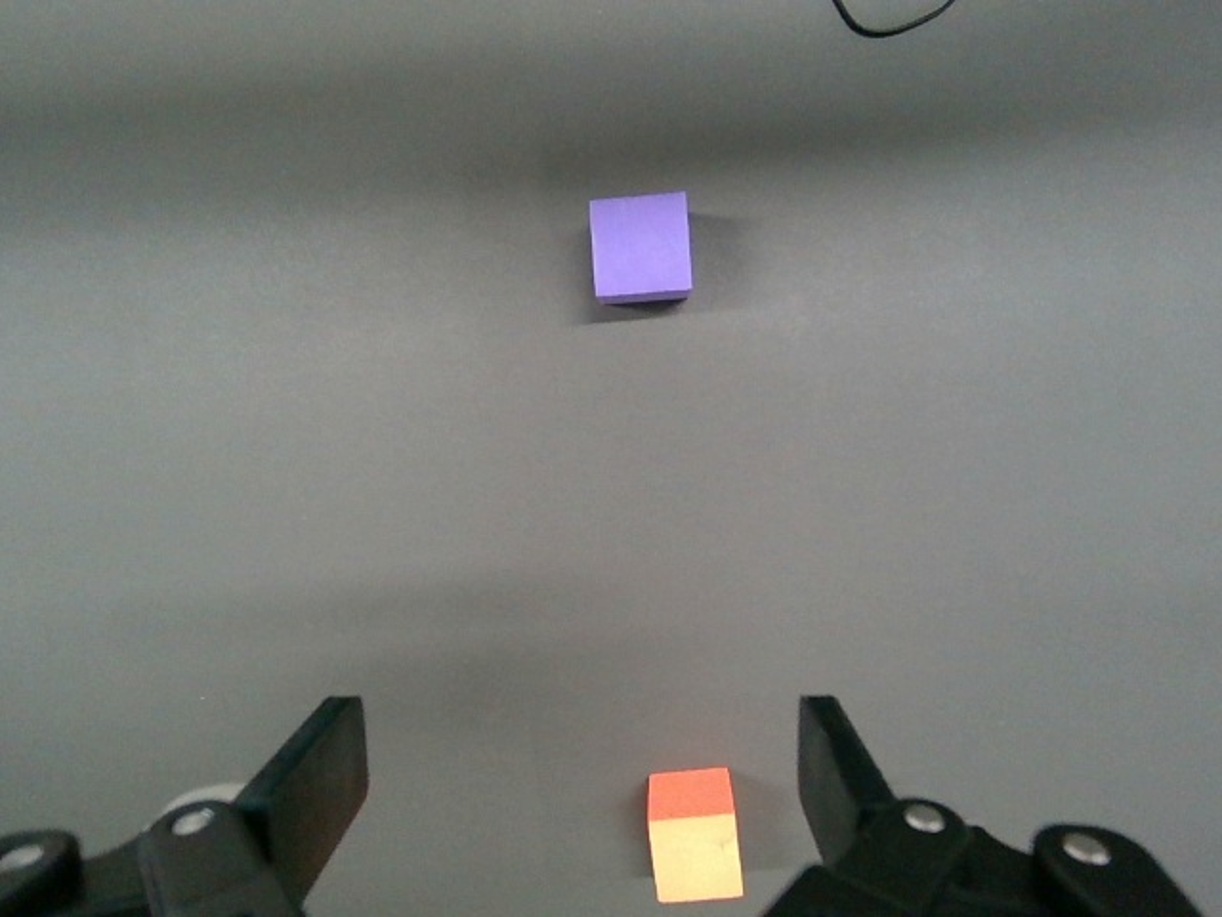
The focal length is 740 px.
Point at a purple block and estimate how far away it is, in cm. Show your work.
Pixel: (638, 234)
Edge pixels: (637, 197), (644, 299)
Apparent size = sqrt((644 - 637)**2 + (299 - 197)**2) = 102 px
Actual size ~ 6.4 cm
Distance = focal length * actual size / apparent size = 740 * 6.4 / 102 = 46.4 cm
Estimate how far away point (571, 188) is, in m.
0.515
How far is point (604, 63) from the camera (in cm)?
50.4
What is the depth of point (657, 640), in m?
0.552
